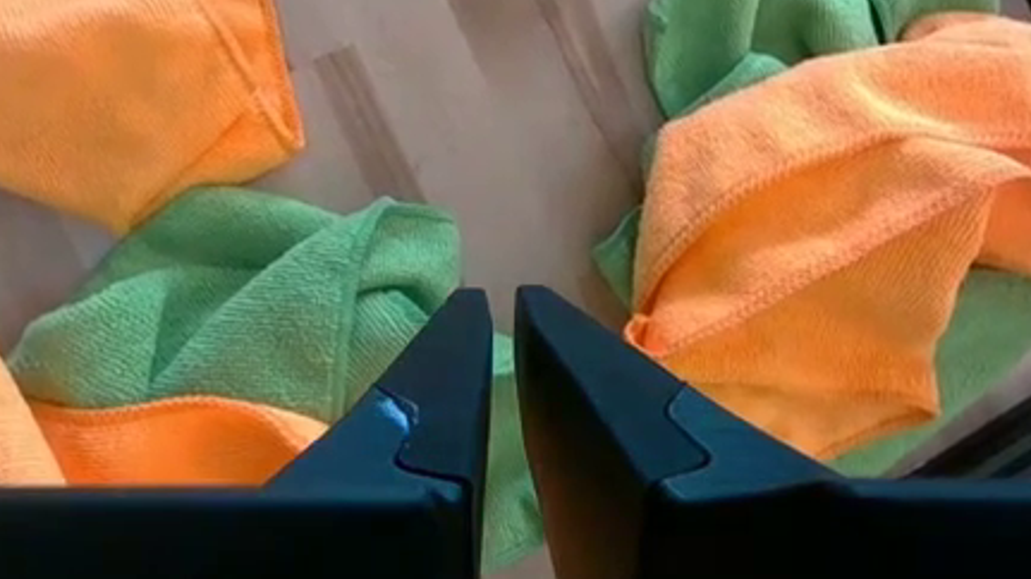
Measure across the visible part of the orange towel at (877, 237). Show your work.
True size: about 13.8 cm
Edge pixels: (808, 64), (935, 379)
Apparent size = sqrt((935 - 808)^2 + (379 - 64)^2) = 340 px
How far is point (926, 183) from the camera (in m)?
0.268
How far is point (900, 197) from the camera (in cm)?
27.0
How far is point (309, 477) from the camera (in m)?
0.059
